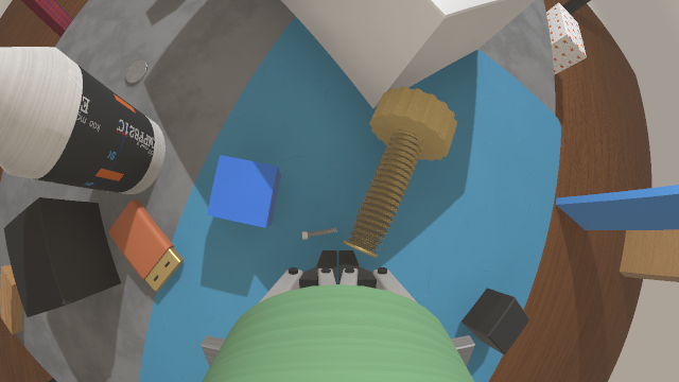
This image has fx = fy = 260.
Input: How far off is the cube near 244,191 from whoever took this picture (cm)? Answer in a sentence.
Output: The distance between the lens and the cube near 244,191 is 11.7 centimeters.
Input: What's the depth to the bolt near 317,232 (cm)? Answer in a sentence.
Output: From the lens, the bolt near 317,232 is about 14.8 centimeters away.
Input: Out of the coin near 136,71 and the bottle near 81,129, which one is the farther away? Answer in a sentence.
Output: Out of the coin near 136,71 and the bottle near 81,129, the one further from the camera is the coin.
Input: Depth reading at pixel 300,24 (cm)? Answer in a sentence.
Output: From the lens, pixel 300,24 is about 16.1 centimeters away.
Input: Which one's nearer, pixel 299,86 or the plug near 145,245? Answer in a sentence.
Output: Between the plug near 145,245 and pixel 299,86, the nearer to the camera turns out to be the plug near 145,245.
Input: Is pixel 568,233 less than 200 centimeters away from where the picture was taken? Write 1 for yes and 0 for no.
Output: 1
